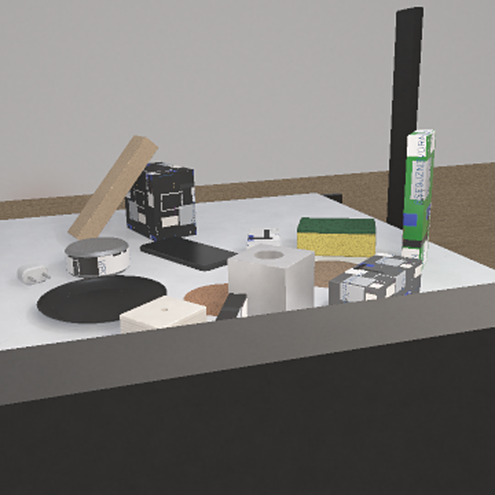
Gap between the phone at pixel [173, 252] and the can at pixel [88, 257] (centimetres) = 4
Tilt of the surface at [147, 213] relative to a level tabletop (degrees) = 90
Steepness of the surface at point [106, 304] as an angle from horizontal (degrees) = 0
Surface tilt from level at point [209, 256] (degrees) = 1
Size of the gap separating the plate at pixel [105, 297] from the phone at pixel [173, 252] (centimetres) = 9
